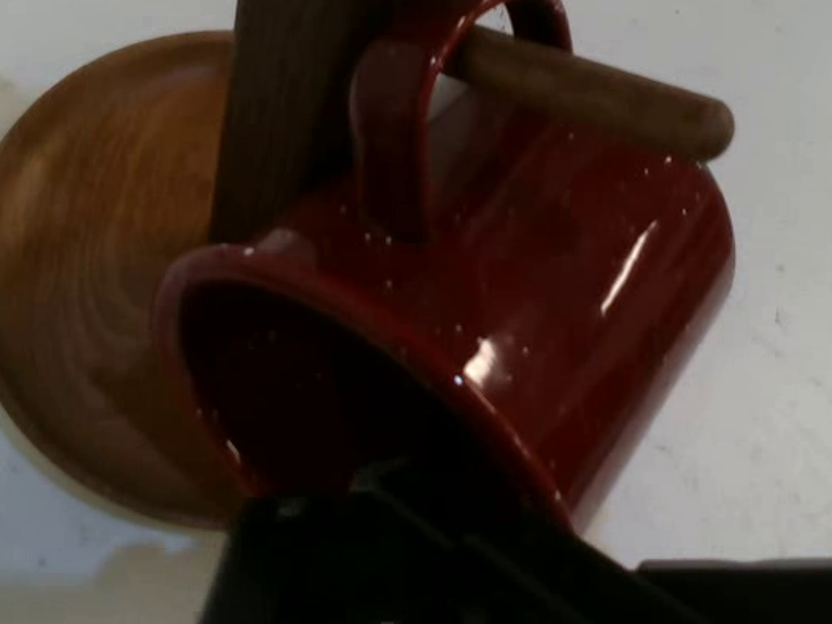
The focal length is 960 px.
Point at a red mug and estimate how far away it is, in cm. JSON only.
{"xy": [500, 291], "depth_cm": 16.1}
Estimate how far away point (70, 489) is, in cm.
24.6
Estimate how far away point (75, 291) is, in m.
0.252
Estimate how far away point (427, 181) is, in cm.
15.7
